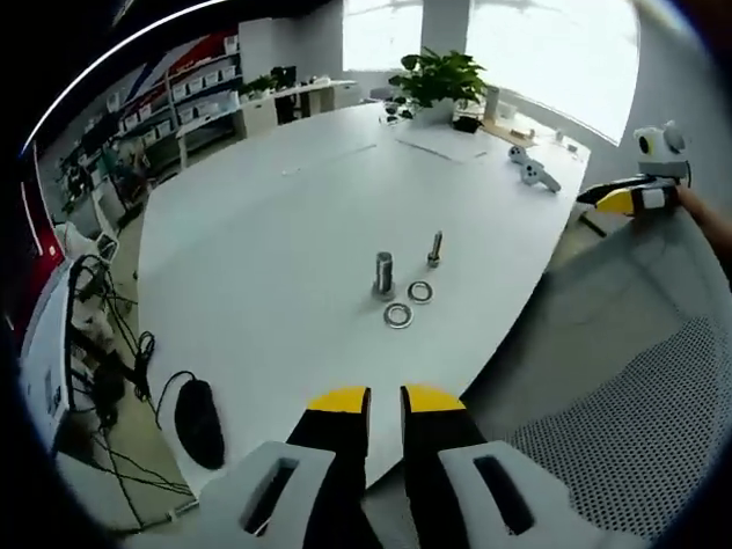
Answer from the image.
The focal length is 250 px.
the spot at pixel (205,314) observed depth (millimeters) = 317
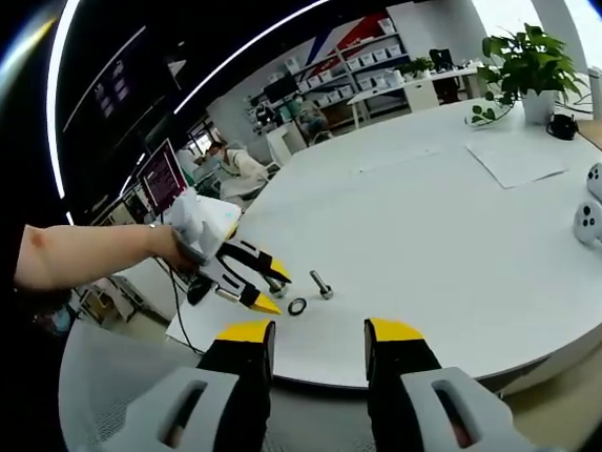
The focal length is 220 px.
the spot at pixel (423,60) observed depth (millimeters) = 2075
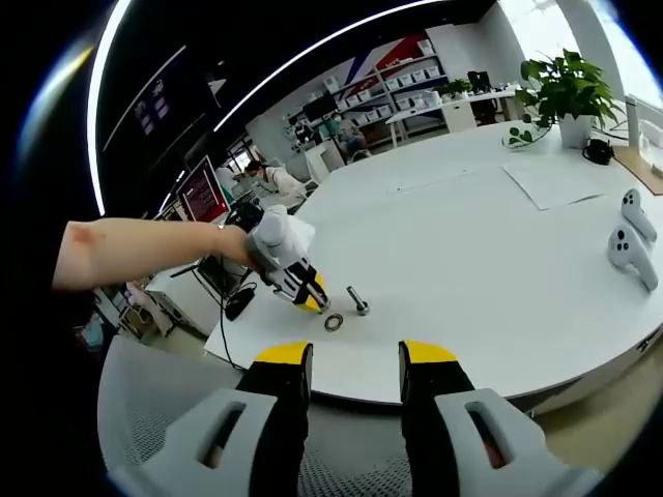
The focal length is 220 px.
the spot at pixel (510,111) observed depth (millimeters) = 2162
